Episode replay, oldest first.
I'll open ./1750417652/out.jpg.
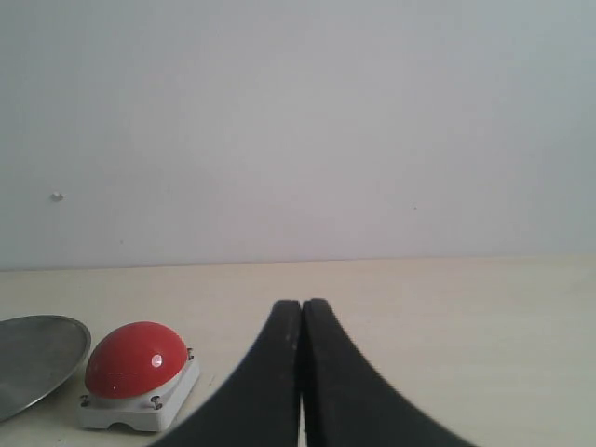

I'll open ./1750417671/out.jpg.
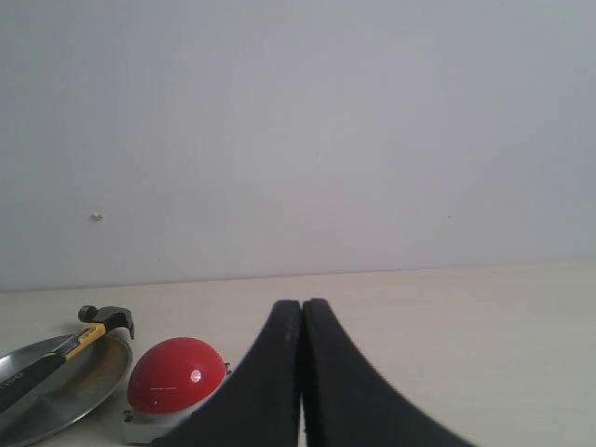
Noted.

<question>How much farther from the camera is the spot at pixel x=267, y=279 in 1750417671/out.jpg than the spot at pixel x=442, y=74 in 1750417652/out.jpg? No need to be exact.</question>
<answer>0.11 metres.</answer>
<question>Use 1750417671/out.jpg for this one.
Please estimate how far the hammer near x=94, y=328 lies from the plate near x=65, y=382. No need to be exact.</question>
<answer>0.07 metres.</answer>
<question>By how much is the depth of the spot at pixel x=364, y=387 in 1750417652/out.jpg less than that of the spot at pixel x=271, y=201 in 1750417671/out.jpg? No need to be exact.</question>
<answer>0.61 metres.</answer>
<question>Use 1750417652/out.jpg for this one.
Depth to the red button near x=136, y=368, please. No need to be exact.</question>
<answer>0.40 metres.</answer>
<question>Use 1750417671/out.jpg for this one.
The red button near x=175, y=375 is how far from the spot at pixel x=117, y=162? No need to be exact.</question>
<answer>0.39 metres.</answer>
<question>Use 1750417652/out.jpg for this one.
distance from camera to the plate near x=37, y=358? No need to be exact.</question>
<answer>0.51 metres.</answer>
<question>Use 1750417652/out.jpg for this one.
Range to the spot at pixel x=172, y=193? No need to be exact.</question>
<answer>0.69 metres.</answer>
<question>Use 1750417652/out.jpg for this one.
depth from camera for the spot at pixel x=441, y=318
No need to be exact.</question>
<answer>0.54 metres.</answer>
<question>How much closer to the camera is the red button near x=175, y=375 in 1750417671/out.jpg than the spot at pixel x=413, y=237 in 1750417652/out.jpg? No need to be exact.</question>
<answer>0.28 metres.</answer>
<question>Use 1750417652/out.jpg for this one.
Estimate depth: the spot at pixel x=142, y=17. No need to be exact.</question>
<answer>0.61 metres.</answer>
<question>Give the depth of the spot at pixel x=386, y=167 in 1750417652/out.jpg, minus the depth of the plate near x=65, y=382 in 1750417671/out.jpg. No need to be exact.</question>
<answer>0.13 metres.</answer>
